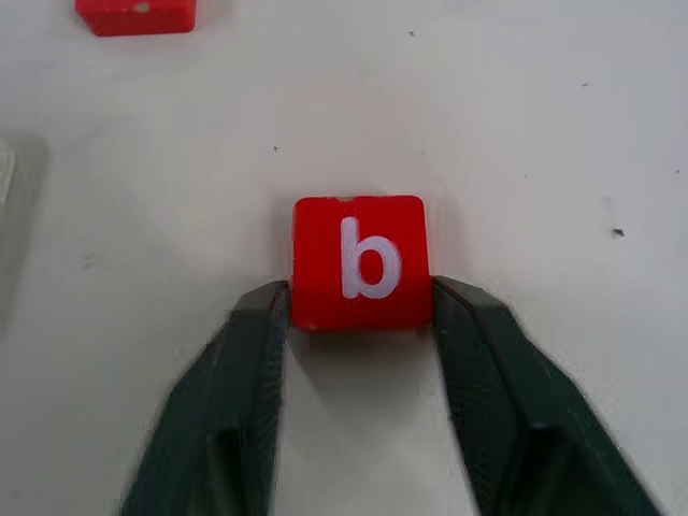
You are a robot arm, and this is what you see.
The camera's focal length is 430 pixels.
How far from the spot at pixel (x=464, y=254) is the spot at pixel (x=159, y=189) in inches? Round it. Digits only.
4

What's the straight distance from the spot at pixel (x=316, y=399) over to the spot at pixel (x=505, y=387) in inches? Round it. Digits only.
2

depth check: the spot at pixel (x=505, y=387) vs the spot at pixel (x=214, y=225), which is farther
spot at pixel (x=214, y=225)

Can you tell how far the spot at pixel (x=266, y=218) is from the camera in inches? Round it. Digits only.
5

